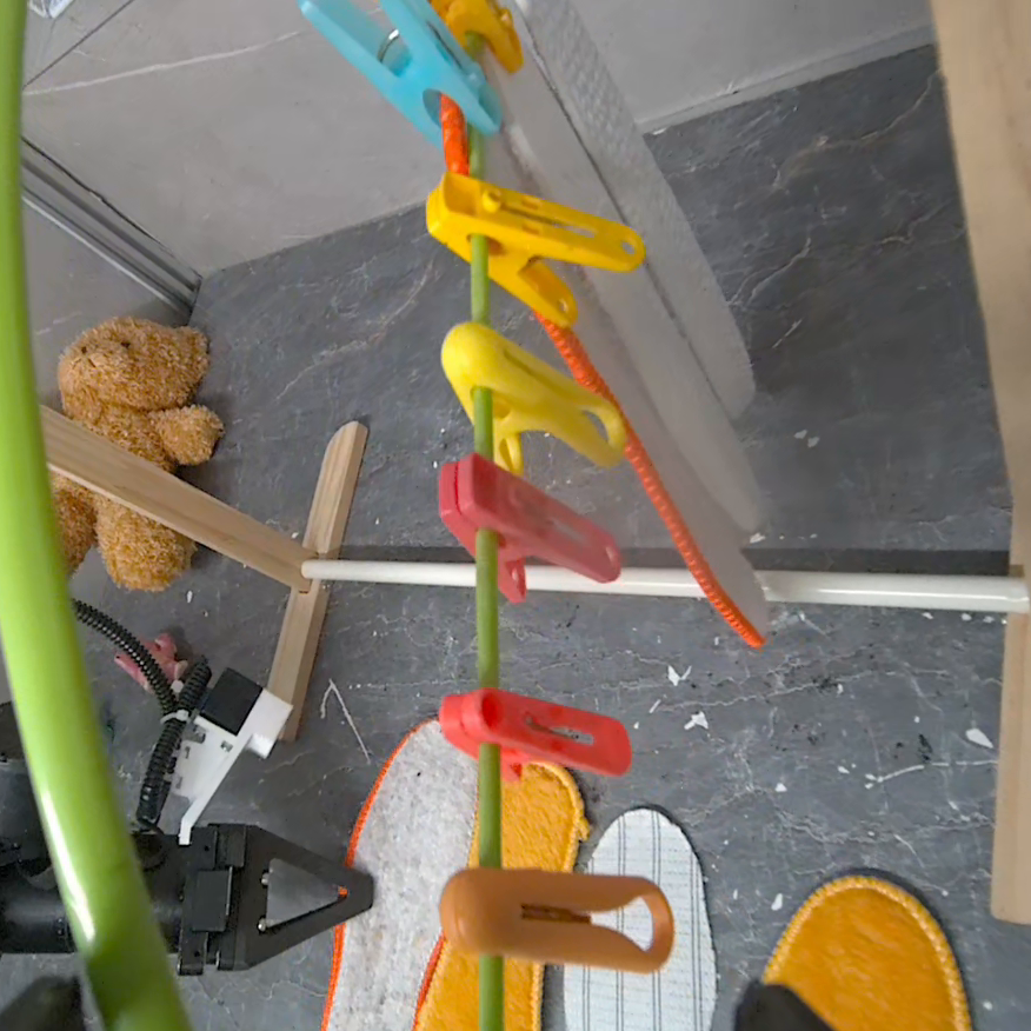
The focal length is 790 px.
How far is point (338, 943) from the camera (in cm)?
47.0
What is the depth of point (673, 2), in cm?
45.6
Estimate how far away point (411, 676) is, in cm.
50.5
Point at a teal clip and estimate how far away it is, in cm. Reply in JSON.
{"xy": [417, 61], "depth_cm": 19.4}
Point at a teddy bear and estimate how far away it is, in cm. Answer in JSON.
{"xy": [134, 366], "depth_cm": 72.9}
